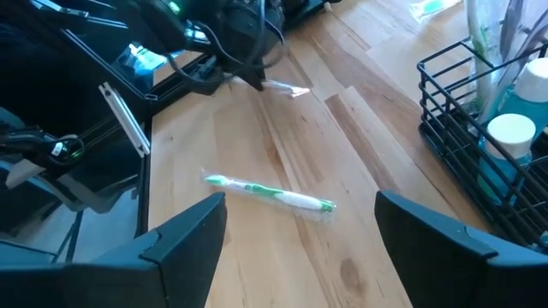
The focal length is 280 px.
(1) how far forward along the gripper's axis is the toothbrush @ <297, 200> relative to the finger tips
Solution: About 0.18 metres.
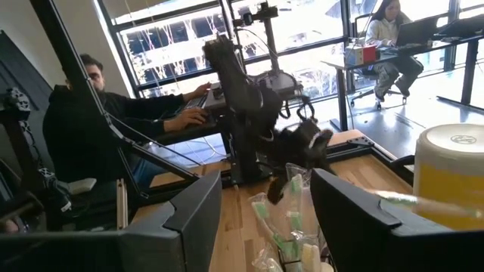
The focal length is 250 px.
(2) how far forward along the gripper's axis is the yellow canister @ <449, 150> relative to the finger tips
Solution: About 0.19 metres.
